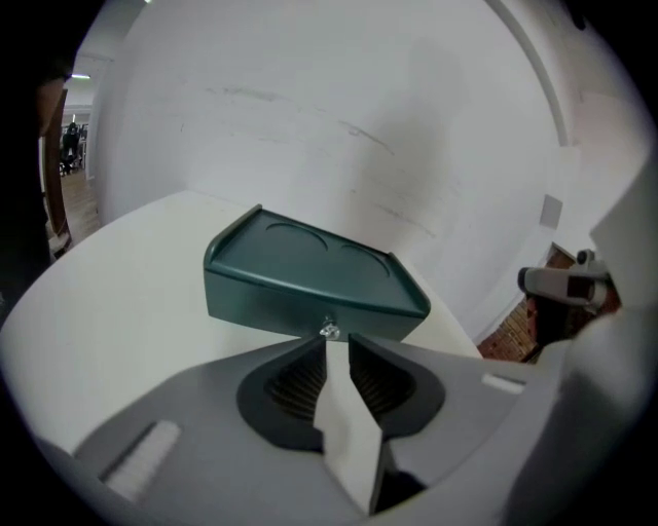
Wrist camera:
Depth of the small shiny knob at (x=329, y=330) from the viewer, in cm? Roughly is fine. 15
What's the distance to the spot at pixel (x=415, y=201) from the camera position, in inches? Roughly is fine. 17
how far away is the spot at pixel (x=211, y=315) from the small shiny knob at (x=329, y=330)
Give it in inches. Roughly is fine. 5
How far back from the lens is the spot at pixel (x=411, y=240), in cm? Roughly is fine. 51
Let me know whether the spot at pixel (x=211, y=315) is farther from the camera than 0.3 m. No.
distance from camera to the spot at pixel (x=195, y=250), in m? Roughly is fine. 0.19
